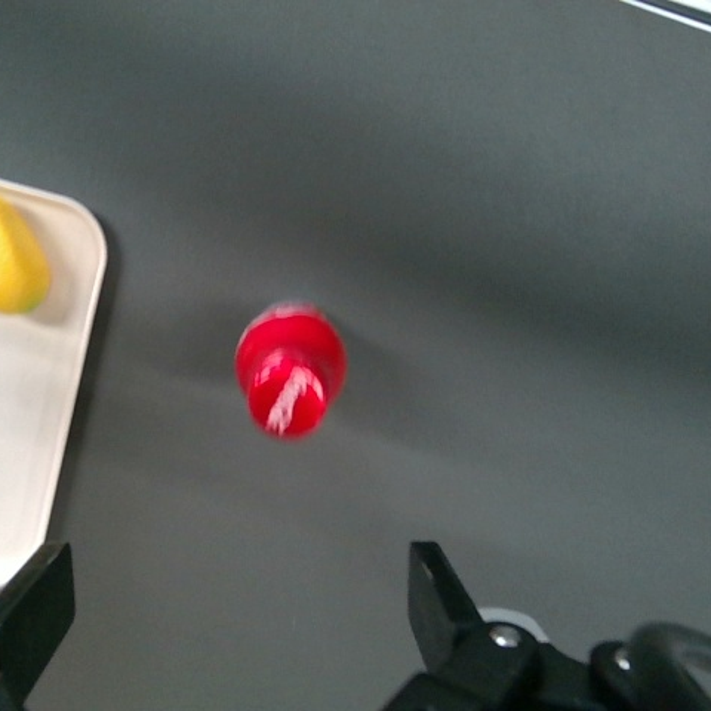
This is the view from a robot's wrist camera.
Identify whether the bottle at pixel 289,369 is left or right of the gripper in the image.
Easy: right.
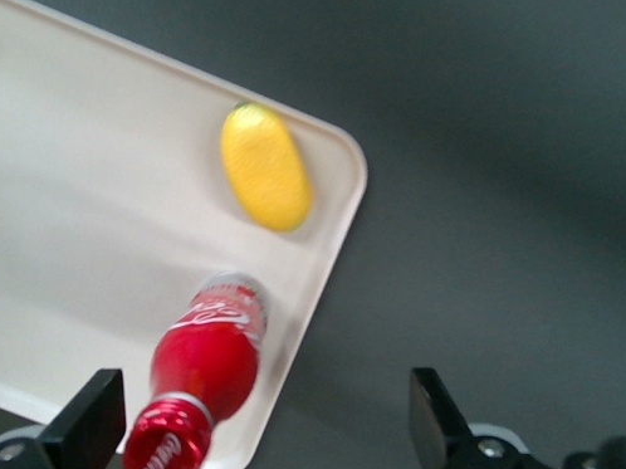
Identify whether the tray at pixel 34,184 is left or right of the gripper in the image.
Easy: left.
